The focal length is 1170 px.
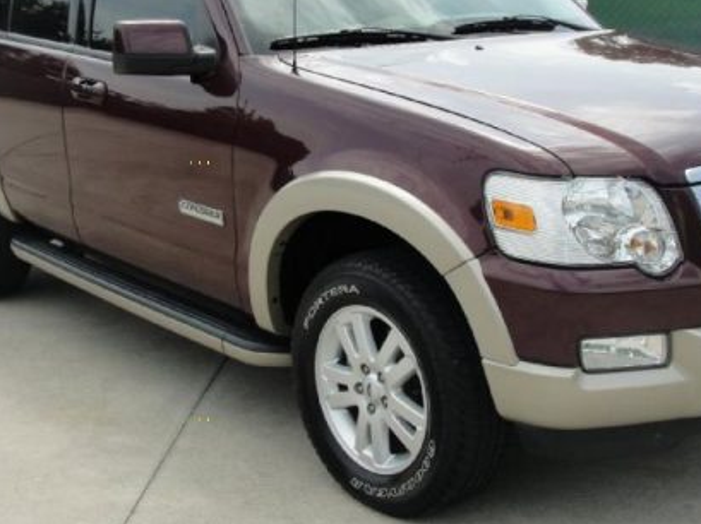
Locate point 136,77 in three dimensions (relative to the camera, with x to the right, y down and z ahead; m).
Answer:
(-0.79, -0.68, 4.32)

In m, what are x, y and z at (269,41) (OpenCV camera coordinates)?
(-0.27, -0.74, 3.95)

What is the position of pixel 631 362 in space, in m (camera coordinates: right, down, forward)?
(0.74, 0.26, 3.05)

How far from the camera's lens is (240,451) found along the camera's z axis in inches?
162

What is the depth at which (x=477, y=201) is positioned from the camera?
311 centimetres

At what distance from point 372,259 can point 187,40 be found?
1.01m

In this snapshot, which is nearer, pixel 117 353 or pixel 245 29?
pixel 245 29

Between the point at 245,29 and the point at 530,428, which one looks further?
the point at 245,29

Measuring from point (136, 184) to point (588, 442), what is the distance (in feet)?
6.68

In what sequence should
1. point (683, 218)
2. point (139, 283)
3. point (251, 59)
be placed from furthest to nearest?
point (139, 283)
point (251, 59)
point (683, 218)

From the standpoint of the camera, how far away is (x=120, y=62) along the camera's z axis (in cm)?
384

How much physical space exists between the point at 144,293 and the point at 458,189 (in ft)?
5.85

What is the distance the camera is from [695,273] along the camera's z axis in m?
3.04

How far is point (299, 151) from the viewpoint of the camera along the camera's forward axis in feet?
11.9

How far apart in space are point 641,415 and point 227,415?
1816 mm

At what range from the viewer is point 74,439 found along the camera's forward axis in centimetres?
422

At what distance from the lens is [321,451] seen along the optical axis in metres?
3.77

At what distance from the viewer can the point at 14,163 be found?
522 cm

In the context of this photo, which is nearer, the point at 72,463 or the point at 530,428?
the point at 530,428

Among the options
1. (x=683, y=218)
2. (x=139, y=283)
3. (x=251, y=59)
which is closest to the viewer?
(x=683, y=218)

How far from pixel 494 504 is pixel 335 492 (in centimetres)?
51

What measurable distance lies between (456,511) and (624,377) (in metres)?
0.81

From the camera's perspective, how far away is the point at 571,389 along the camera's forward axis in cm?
304
